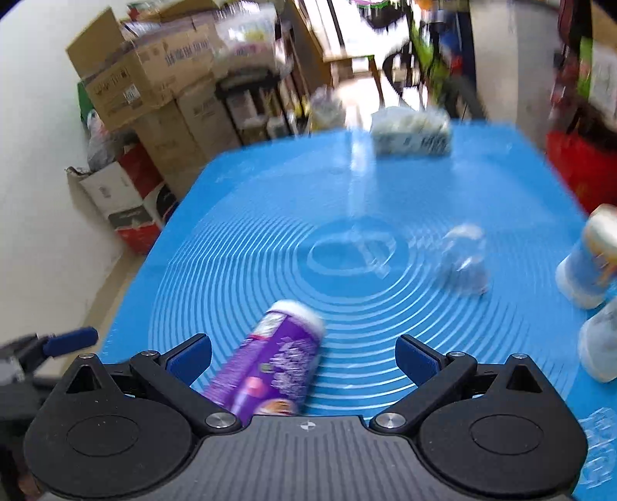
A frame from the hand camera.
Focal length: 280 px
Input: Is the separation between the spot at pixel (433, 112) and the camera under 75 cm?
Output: Yes
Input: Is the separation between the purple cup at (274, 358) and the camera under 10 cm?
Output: No
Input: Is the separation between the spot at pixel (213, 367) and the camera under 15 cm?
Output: No
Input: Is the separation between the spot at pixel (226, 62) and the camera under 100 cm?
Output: Yes
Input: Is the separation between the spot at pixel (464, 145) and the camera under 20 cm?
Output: No
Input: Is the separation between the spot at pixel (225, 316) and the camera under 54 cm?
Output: Yes
